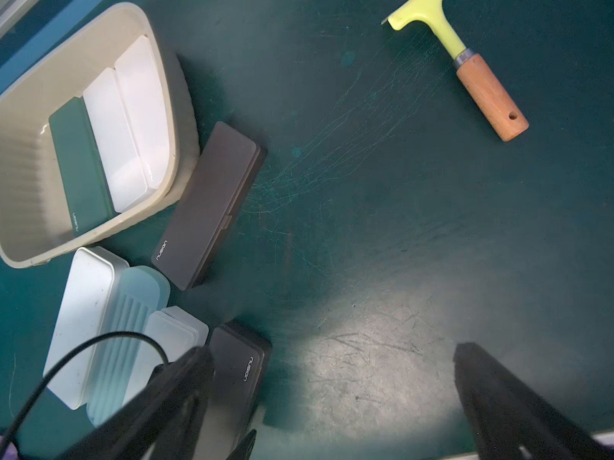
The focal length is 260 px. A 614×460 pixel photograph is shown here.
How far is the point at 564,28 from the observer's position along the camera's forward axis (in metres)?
0.220

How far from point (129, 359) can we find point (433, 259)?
40.4 centimetres

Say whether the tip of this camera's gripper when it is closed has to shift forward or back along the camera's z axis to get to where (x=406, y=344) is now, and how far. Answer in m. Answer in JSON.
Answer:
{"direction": "forward", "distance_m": 0.170}

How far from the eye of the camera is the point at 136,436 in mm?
67

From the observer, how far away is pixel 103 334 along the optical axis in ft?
1.255

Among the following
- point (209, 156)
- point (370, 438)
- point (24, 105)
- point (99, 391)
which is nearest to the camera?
point (370, 438)

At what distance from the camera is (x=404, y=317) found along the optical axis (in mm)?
268

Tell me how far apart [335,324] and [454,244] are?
0.152 meters

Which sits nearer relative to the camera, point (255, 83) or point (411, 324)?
point (411, 324)

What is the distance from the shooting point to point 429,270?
0.851 ft

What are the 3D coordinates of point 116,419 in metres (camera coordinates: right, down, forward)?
(-0.046, 0.043, 0.068)

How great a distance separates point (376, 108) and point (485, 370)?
26.7cm

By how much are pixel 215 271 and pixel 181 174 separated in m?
0.122

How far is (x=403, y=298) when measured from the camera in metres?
0.268

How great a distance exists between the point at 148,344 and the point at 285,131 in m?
0.304

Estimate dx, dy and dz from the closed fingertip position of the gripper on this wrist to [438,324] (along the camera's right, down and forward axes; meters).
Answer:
(0.126, 0.042, 0.160)

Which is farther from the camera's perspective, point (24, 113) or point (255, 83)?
point (24, 113)

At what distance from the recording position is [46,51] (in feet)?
1.621

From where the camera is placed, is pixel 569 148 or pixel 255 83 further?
pixel 255 83

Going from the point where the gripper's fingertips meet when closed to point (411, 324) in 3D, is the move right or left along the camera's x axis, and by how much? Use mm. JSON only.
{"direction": "right", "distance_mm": 102}

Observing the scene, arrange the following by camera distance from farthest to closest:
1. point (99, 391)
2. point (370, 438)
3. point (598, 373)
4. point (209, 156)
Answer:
point (99, 391)
point (209, 156)
point (370, 438)
point (598, 373)

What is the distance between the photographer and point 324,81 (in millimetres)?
305

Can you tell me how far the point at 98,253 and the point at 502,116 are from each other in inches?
20.44

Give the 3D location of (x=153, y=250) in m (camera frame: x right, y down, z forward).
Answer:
(-0.216, 0.027, 0.388)

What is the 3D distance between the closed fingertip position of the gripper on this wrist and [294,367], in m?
0.238

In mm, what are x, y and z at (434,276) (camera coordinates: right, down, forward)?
(132, 44, 258)

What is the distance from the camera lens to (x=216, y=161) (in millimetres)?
326
